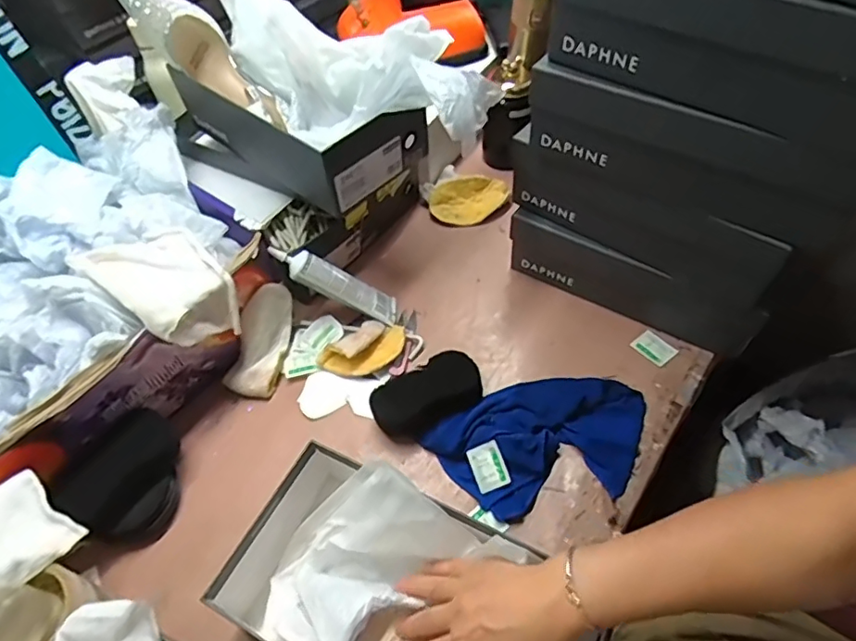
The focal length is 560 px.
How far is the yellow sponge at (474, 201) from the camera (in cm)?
82.8
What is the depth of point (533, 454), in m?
0.581
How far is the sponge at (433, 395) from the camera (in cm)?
63.8
